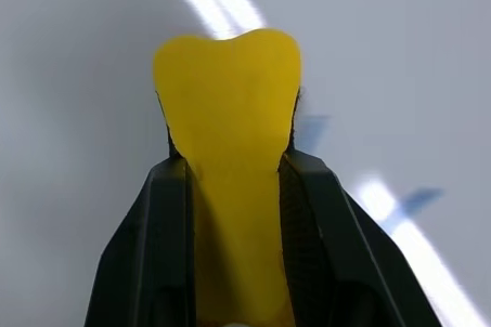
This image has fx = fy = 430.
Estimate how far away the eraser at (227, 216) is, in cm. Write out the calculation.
Physical span ≈ 6.3 cm
Endpoints: (227, 38), (227, 325)
Span in pixels = 325 - 38 = 287 px
Depth = focal length * physical span / span in pixels = 430 * 6.3 / 287 = 9.4 cm
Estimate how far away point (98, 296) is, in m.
0.063
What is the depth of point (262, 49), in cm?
9.8
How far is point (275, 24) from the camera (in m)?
0.130
